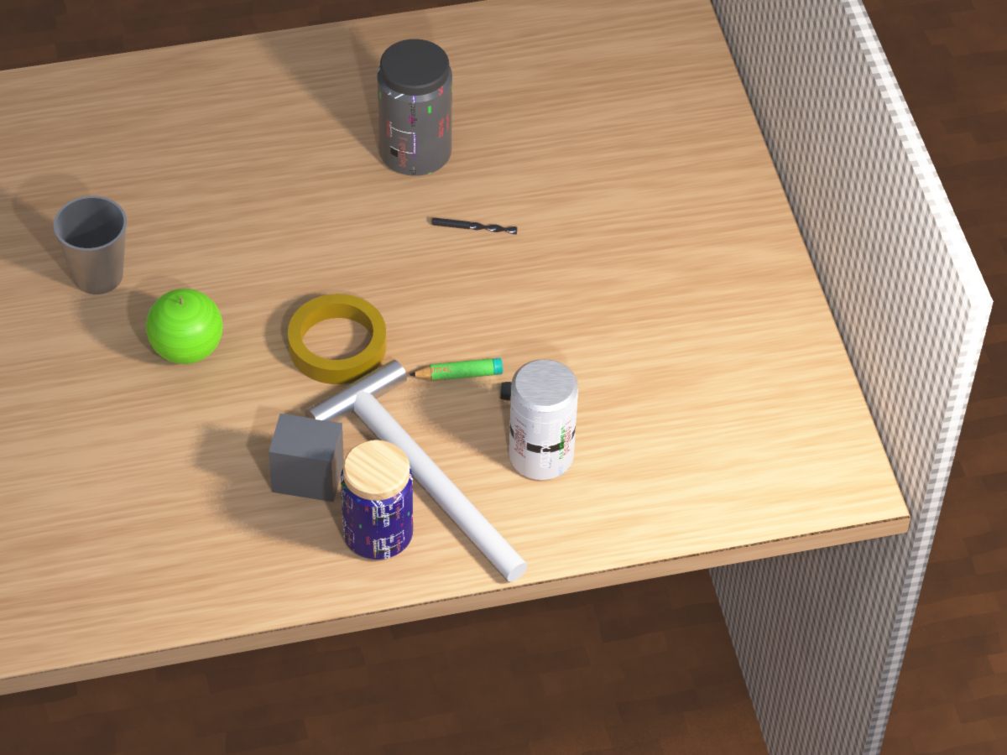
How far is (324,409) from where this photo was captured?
278.0cm

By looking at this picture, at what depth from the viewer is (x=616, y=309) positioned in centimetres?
290.3

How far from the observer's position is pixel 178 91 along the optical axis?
3.088m

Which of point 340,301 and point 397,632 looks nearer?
point 340,301

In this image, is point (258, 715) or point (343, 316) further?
point (258, 715)

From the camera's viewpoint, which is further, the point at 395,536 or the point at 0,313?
the point at 0,313

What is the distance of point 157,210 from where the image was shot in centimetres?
297.8

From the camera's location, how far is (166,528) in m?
2.717

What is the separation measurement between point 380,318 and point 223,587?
1.168 feet

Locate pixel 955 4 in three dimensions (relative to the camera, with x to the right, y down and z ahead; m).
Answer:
(0.736, -0.607, 4.439)

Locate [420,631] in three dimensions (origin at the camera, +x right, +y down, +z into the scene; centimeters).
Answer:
(-11.1, 34.2, 367.5)

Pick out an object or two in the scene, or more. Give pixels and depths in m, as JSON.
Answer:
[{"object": "marker", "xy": [461, 369], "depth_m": 2.829}]

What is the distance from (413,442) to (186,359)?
10.06 inches

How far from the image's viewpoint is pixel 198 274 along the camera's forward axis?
2922 mm

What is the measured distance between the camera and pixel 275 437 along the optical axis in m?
2.704

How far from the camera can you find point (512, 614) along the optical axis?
3695mm

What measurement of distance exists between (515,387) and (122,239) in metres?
0.470

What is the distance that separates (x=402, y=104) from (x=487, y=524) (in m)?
0.500
